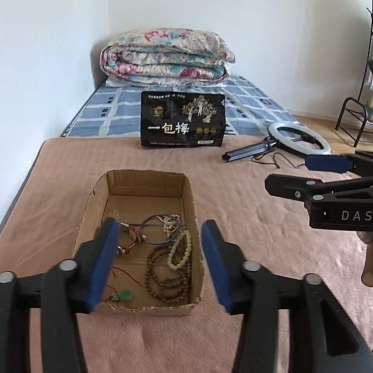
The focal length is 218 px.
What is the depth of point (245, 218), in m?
0.40
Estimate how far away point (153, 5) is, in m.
1.23
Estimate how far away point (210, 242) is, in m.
0.10
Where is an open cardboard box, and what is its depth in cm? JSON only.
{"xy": [189, 200], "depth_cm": 38.0}
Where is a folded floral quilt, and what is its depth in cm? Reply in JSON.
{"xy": [168, 56], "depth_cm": 105.4}
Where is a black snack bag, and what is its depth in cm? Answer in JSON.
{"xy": [182, 119], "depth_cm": 57.4}
